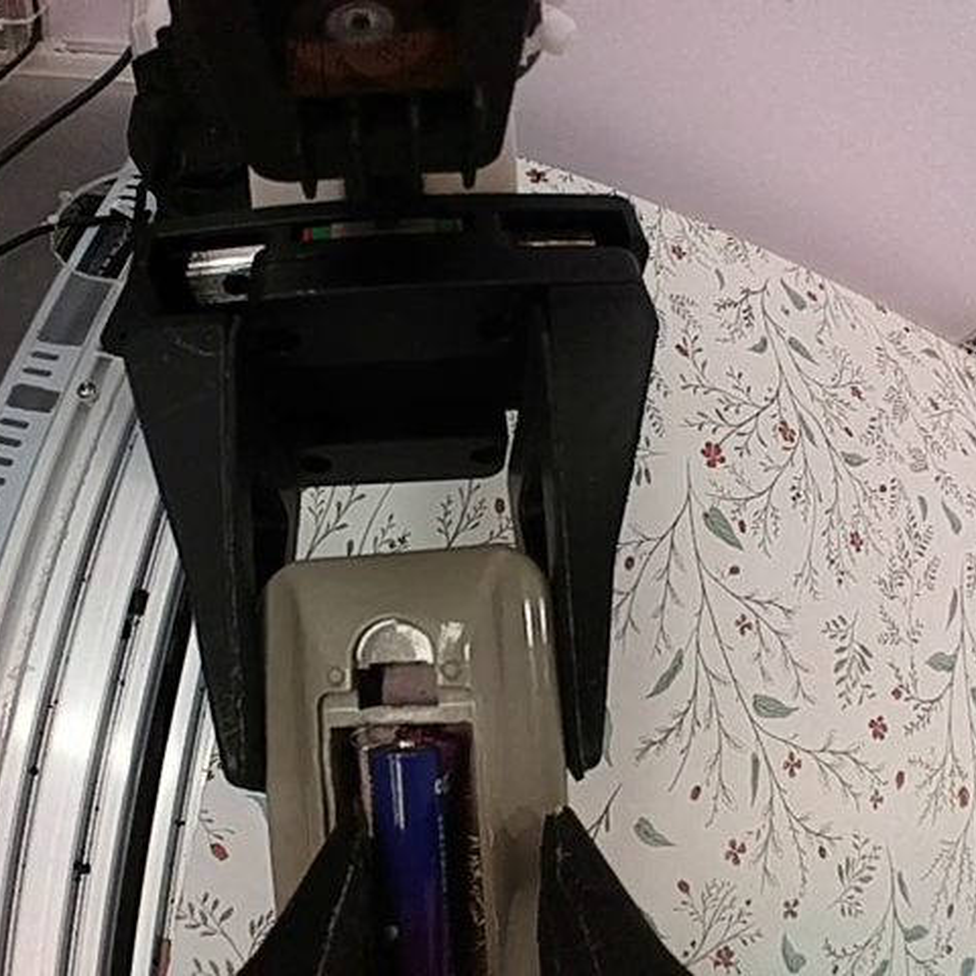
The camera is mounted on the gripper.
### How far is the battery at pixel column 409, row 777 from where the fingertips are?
0.6 inches away.

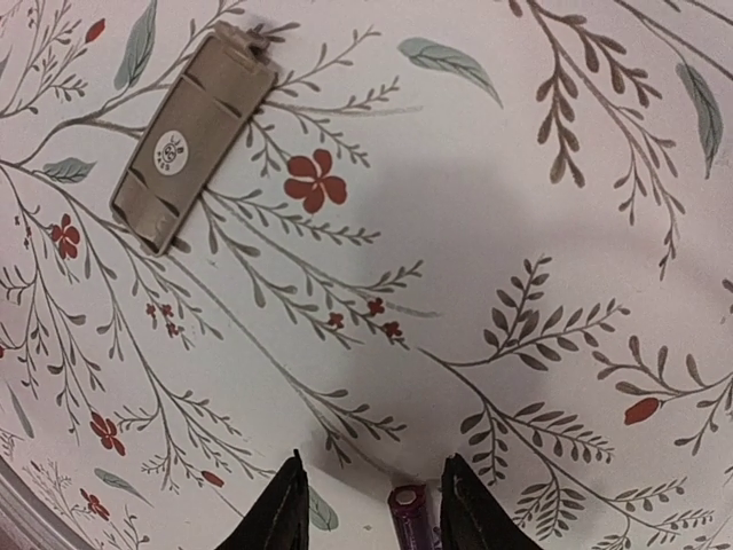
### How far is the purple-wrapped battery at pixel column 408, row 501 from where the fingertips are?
0.6 inches away.

